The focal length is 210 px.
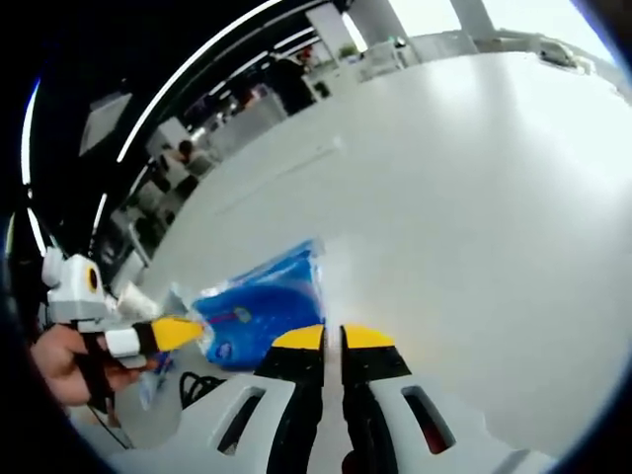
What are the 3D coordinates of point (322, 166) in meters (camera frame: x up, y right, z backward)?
(0.100, -0.005, -0.311)

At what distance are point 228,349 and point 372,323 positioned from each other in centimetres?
12.2

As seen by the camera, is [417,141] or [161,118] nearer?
[417,141]

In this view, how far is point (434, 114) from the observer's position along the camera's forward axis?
0.267 metres

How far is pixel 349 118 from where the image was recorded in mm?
416

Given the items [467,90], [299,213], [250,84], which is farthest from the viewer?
[250,84]

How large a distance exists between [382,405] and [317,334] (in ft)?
0.173

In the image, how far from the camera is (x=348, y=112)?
1.511 feet

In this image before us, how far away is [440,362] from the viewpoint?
0.291 ft

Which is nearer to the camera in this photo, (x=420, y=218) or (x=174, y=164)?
(x=420, y=218)

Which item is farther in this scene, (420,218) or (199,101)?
(199,101)

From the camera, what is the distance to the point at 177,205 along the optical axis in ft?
10.257

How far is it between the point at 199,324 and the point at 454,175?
0.923 ft

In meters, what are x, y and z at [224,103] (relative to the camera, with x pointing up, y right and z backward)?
(2.108, -1.649, -2.675)

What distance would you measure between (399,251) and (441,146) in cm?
15.2

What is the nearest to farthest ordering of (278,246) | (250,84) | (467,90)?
(278,246)
(467,90)
(250,84)

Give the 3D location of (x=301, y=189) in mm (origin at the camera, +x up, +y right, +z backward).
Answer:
(61, -34, -295)

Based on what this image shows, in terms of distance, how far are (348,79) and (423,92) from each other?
2722 mm

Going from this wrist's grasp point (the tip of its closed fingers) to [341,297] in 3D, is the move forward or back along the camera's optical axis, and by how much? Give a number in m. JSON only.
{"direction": "forward", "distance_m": 0.025}

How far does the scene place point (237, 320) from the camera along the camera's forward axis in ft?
0.512

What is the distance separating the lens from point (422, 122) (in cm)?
26.5

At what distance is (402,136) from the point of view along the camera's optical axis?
0.262 metres

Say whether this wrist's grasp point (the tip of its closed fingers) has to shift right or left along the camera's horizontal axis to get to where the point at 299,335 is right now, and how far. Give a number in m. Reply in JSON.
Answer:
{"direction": "left", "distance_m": 0.024}

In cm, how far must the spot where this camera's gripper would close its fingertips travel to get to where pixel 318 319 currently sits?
1.9

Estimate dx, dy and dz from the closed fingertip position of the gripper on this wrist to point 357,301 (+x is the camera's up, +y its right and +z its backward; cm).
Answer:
(0.5, 1.2, -1.6)

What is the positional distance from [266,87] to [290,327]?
3.417m

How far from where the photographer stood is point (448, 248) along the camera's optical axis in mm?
133
